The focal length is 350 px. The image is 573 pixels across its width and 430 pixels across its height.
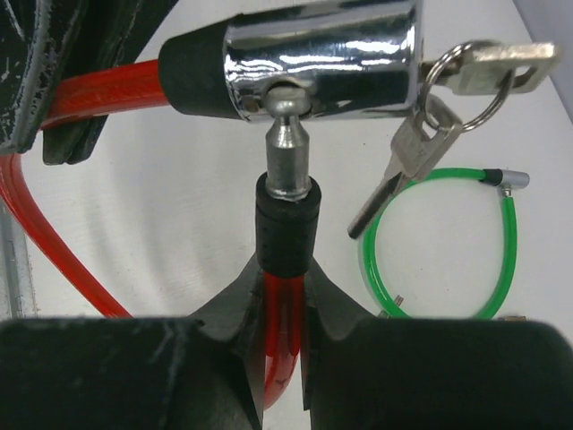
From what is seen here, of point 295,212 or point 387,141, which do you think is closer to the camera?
point 295,212

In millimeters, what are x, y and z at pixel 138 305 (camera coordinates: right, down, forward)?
(-138, 81, 319)

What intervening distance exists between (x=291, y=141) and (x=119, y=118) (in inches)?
13.58

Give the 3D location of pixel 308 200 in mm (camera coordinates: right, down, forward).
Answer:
(5, -4, 87)

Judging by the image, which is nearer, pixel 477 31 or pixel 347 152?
pixel 347 152

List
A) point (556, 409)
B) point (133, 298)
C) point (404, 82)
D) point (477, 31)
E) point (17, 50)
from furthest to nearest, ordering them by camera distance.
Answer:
point (477, 31)
point (133, 298)
point (17, 50)
point (404, 82)
point (556, 409)

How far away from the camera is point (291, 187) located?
8.4 cm

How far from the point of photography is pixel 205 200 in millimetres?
358

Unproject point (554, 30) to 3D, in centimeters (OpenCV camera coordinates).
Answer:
(40.6, -28.5, 52.6)

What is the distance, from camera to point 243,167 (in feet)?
1.232

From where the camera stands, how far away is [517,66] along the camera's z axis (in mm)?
73

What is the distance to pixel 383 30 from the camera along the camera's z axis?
0.212ft

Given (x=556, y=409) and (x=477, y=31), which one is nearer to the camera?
(x=556, y=409)

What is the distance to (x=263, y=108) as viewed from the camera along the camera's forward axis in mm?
75

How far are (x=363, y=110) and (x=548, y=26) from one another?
657 millimetres

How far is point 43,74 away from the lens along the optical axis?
0.104 meters

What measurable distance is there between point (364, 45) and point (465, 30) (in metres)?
0.556

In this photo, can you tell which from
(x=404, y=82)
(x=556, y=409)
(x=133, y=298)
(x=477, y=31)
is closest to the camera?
(x=556, y=409)

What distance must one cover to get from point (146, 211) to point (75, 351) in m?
0.332

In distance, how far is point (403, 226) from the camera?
0.400 m

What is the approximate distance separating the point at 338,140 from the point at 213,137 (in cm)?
14.4

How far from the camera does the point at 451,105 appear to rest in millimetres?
460

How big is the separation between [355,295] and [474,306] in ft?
0.474
